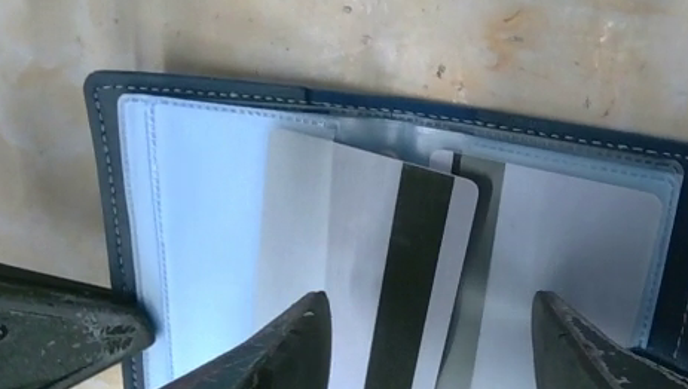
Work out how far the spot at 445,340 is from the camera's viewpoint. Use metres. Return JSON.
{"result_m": 0.156}
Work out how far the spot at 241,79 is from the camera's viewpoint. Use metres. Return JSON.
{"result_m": 0.182}
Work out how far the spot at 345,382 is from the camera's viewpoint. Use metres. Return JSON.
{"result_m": 0.174}
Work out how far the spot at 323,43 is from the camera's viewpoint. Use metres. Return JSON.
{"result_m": 0.167}
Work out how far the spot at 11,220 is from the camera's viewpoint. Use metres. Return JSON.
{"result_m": 0.249}
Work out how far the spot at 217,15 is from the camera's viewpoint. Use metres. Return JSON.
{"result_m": 0.181}
